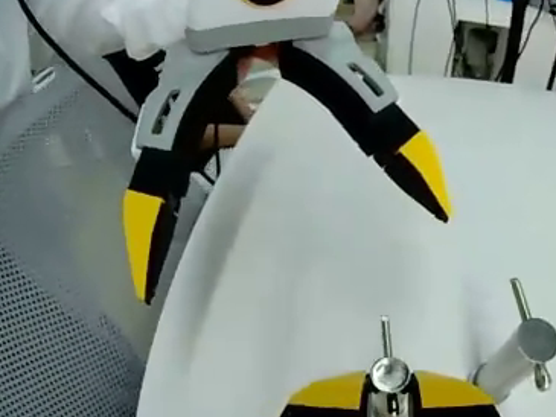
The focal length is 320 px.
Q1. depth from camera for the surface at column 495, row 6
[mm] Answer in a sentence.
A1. The surface at column 495, row 6 lies at roughly 1327 millimeters from the camera.

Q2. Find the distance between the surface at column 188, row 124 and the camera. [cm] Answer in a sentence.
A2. The estimated depth of the surface at column 188, row 124 from the camera is 15.4 centimeters.

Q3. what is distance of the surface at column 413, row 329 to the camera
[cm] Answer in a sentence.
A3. The z-distance from the camera to the surface at column 413, row 329 is 16.1 centimeters.

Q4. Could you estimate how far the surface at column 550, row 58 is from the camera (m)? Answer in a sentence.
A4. Seen from the camera, the surface at column 550, row 58 lies at a depth of 1.258 meters.

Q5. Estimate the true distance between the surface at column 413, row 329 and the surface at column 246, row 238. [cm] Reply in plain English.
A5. Straight-line distance, the surface at column 413, row 329 to the surface at column 246, row 238: 13.5 centimeters.

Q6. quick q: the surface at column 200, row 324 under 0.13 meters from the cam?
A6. No

